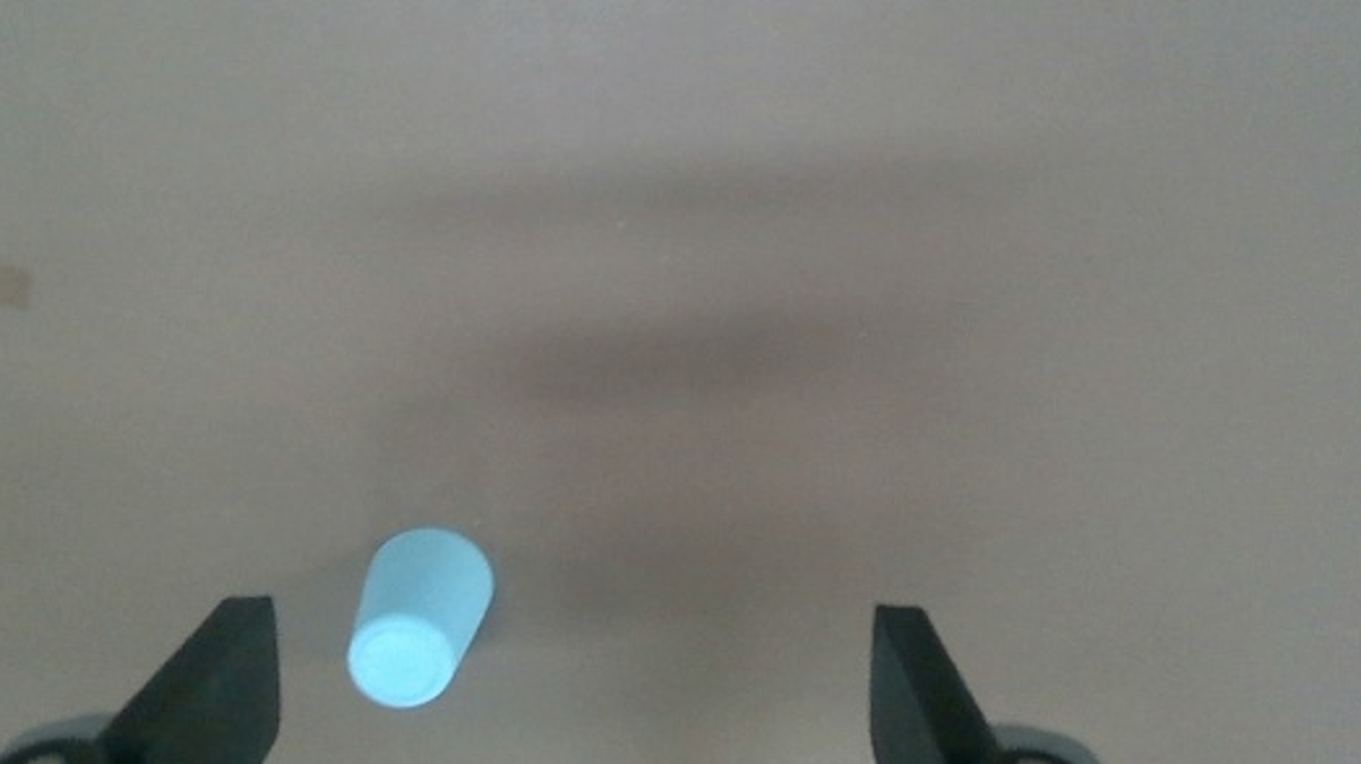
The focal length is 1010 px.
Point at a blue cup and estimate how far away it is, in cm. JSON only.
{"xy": [426, 593], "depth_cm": 55.1}
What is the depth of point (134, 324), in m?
0.576
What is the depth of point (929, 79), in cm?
55.4
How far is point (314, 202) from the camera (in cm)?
56.3
